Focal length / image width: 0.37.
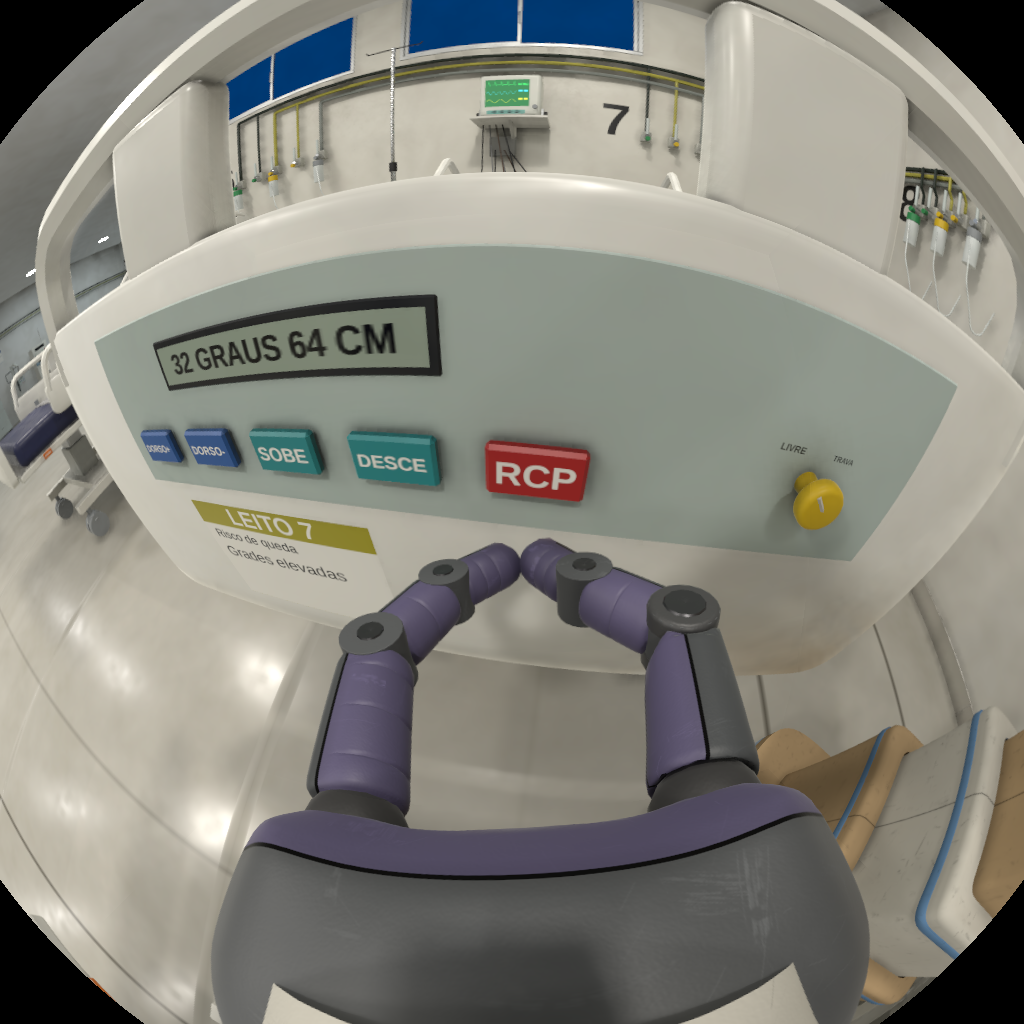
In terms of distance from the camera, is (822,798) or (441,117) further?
(441,117)

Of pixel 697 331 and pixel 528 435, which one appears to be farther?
pixel 528 435

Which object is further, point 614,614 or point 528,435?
point 528,435

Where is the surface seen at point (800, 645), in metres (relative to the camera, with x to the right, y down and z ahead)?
(0.286, 0.133, 0.285)

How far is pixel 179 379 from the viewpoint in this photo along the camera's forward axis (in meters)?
0.171

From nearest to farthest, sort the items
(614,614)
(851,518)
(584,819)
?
(614,614) < (851,518) < (584,819)

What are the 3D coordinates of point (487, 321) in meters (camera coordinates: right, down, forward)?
(-0.010, -0.077, 0.141)

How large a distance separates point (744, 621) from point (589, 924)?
0.311 metres

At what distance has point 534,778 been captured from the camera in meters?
0.659

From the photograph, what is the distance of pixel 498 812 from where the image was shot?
1.978ft

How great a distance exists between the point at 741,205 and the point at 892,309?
9.1 centimetres

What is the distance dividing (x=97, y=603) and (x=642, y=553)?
6.043ft

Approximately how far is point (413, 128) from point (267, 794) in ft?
9.881

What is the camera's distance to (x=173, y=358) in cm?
16.0

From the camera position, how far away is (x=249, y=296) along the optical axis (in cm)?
13.6

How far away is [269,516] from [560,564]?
249 millimetres

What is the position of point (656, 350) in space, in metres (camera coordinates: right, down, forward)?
(0.059, -0.066, 0.138)

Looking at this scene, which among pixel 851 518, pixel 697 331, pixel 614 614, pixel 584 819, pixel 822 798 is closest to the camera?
pixel 614 614

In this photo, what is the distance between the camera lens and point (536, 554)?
0.407 feet

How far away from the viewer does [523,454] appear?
175 millimetres

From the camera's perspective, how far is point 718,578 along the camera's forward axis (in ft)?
0.756

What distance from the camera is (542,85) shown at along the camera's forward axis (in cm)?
105.8

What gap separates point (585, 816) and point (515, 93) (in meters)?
2.802
